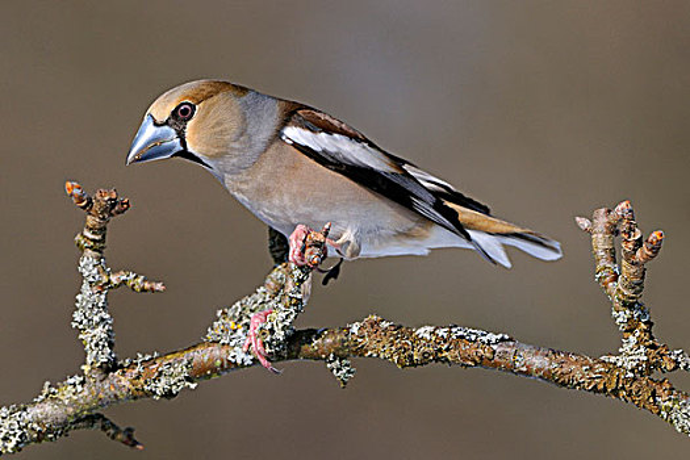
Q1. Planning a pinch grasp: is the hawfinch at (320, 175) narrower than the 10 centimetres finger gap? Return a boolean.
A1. true

